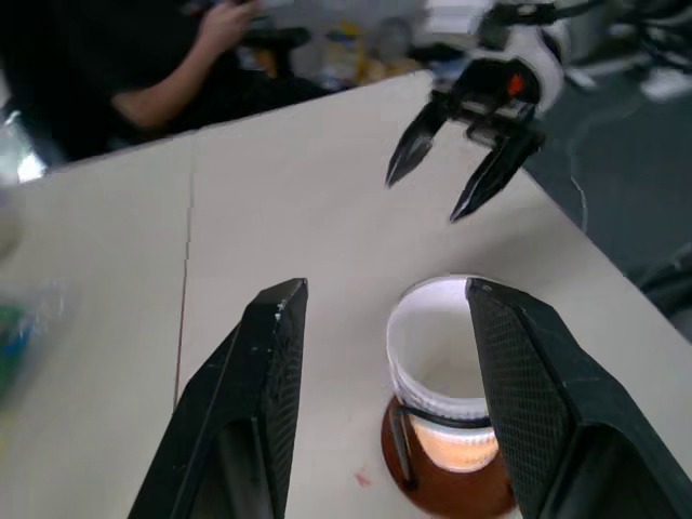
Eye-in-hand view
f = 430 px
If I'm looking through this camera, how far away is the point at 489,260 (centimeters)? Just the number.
37.6
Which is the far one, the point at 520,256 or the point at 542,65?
point at 520,256
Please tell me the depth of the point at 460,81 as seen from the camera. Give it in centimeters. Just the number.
29.1
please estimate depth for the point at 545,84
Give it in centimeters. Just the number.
27.0
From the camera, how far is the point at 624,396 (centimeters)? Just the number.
6.2
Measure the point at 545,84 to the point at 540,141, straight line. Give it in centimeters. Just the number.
3.7
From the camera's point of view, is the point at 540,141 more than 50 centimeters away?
no
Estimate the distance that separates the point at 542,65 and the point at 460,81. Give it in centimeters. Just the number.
5.2
